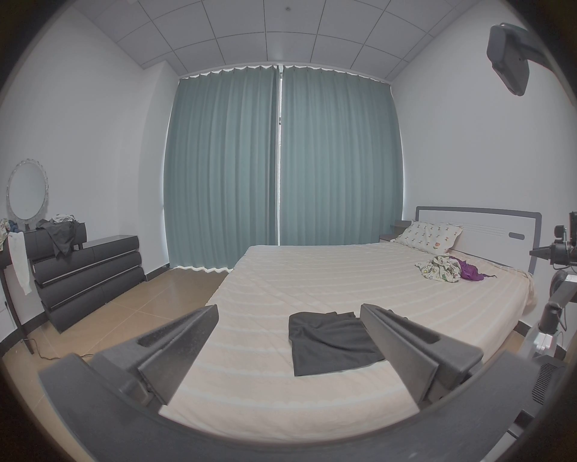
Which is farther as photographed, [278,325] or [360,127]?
[360,127]

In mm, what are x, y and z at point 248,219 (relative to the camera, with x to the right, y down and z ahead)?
(-476, -142, 1857)

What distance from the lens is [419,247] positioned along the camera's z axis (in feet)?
4.128

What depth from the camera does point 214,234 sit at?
73.34 inches

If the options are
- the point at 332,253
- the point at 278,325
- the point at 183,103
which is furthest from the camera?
the point at 183,103

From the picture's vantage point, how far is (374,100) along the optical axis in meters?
1.684

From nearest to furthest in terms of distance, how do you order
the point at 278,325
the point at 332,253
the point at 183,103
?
1. the point at 278,325
2. the point at 332,253
3. the point at 183,103

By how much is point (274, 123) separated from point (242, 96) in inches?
24.78

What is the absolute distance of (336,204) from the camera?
188.7cm

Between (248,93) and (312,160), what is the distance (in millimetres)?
1276

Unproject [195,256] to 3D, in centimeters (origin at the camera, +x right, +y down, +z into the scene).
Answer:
(-123.3, 34.1, 189.1)

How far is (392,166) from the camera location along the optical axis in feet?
6.054

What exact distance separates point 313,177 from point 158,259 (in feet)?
7.350

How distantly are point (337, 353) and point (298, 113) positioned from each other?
2.267 m

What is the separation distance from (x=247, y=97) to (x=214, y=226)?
175.2 cm

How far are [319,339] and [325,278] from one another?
18.26 inches

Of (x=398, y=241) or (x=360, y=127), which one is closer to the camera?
(x=398, y=241)

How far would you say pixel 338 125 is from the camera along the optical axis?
174.4cm

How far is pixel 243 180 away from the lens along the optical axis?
178.7cm

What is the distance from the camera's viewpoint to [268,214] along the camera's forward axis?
1853mm

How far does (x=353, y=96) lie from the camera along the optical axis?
168.1 centimetres

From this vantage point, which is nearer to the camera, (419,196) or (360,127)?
(419,196)

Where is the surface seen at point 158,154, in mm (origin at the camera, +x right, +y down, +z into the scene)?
(-1664, -992, 1522)
